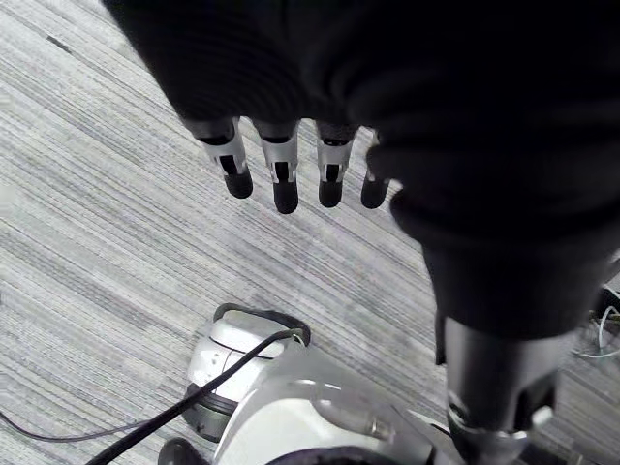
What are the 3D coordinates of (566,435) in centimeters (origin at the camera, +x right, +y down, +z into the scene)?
(53.8, 41.4, 63.1)

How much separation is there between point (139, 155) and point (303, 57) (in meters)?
0.622

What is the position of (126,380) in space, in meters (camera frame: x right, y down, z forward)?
(-0.347, 0.251, 0.544)

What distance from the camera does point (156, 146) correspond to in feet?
1.896

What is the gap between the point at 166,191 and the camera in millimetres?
577

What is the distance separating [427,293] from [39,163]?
0.794 metres

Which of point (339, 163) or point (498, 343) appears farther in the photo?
point (339, 163)

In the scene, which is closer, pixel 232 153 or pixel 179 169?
pixel 232 153

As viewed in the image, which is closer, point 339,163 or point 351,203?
point 339,163

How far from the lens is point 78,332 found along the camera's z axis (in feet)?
1.775

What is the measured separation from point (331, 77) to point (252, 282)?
1.804 feet

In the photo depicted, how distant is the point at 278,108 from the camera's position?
8.9cm

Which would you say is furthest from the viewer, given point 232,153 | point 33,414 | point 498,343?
point 33,414

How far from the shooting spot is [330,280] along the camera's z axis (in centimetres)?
61.0

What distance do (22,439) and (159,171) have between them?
53.5 cm

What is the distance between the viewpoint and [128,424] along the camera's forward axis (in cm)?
53.9

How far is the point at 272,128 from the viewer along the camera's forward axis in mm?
128

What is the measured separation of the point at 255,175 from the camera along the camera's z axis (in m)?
0.604

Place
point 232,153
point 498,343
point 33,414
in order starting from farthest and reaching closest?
point 33,414, point 232,153, point 498,343

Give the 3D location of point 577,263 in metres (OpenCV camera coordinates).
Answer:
(0.049, 0.004, 0.055)

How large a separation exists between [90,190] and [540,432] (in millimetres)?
1027

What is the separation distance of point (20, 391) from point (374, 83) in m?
0.766

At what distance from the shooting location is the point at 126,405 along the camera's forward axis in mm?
541
